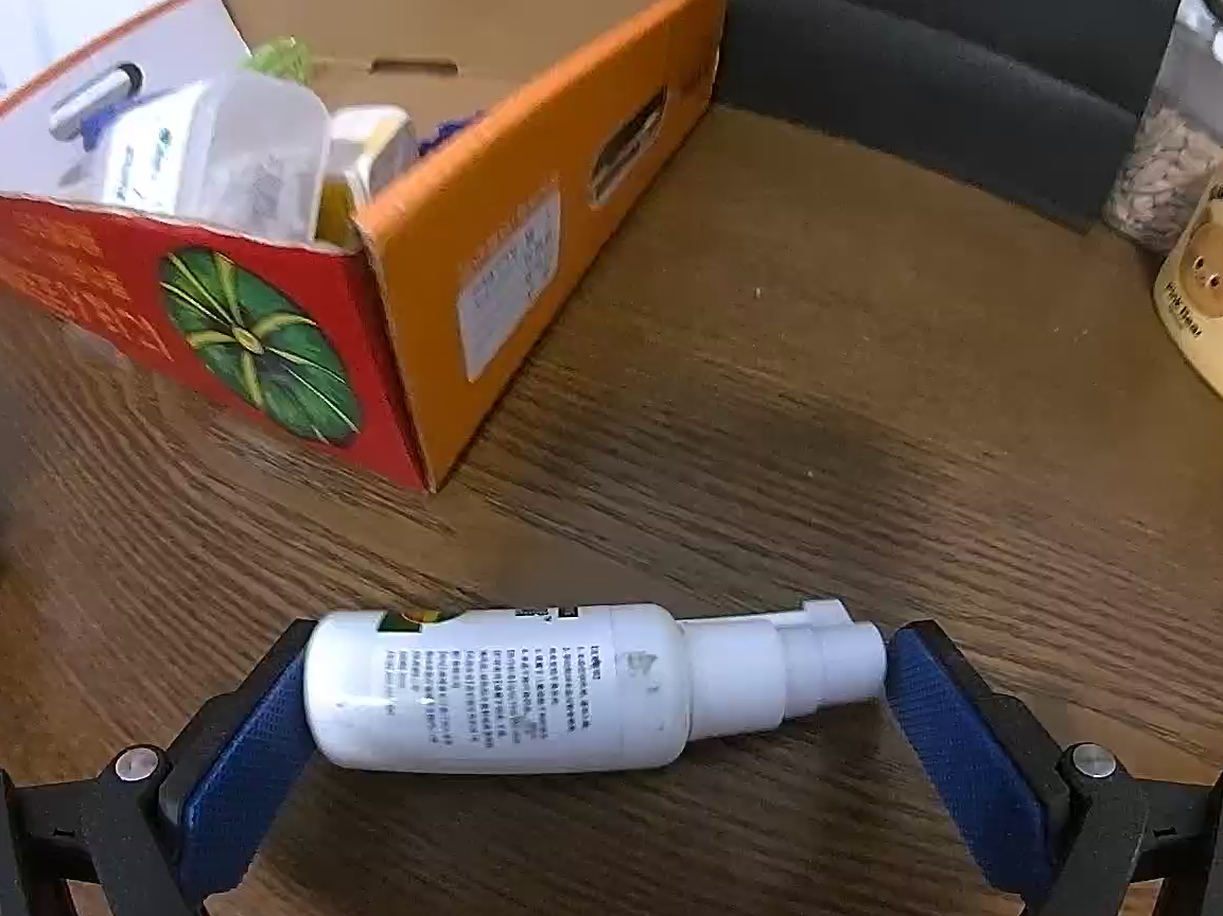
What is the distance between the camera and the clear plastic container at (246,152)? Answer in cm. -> 12.3 cm.
